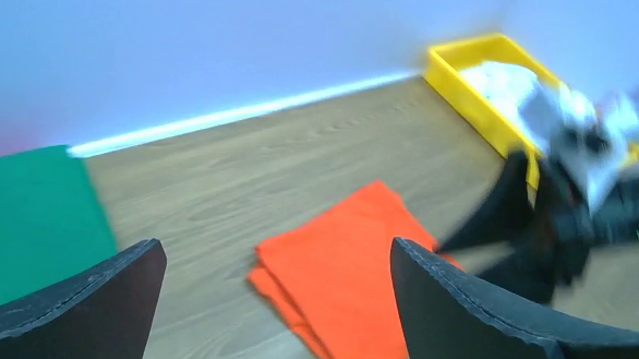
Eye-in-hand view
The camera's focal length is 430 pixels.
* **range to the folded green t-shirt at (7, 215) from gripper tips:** 38 centimetres.
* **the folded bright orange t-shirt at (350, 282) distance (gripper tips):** 40 centimetres.
